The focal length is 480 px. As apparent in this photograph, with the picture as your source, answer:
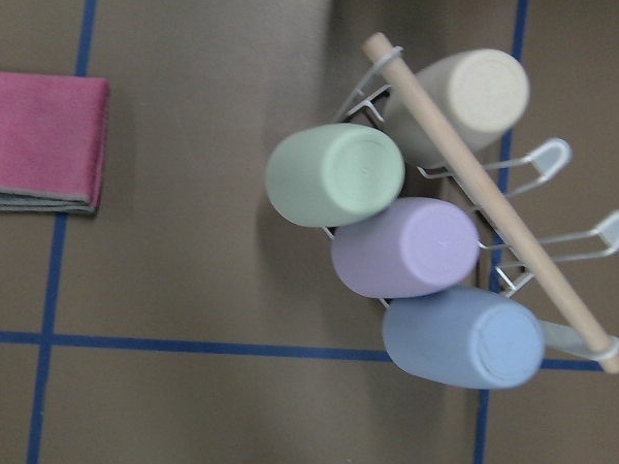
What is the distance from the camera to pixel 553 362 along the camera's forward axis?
1.513 feet

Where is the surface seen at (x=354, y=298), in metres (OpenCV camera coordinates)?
(0.042, 0.062, 0.441)

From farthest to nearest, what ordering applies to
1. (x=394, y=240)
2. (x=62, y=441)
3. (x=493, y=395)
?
(x=493, y=395)
(x=62, y=441)
(x=394, y=240)

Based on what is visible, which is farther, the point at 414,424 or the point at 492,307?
the point at 414,424

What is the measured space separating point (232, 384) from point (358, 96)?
28.7cm

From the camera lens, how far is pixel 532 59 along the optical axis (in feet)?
1.525

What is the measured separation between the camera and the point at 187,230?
42.6cm

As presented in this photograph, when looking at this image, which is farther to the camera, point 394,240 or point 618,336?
point 618,336

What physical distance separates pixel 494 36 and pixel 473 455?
0.403 m

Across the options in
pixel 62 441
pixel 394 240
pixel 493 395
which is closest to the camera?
pixel 394 240

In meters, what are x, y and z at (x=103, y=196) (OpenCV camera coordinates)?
(-0.181, -0.031, 0.418)

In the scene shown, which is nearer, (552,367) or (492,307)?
(492,307)

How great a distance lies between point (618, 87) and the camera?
1.555 feet

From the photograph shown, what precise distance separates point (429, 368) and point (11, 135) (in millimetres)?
380

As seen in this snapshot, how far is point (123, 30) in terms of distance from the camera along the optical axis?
0.423 metres

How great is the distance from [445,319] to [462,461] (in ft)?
0.720

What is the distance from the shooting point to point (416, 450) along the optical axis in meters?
0.445

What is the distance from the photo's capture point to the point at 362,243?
1.059 feet

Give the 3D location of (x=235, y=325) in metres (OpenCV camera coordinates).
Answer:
(-0.066, 0.084, 0.429)

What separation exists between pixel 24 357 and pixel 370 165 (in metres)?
0.342

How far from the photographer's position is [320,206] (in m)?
0.297

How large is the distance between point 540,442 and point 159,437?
1.174 ft

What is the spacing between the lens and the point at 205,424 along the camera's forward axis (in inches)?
16.70
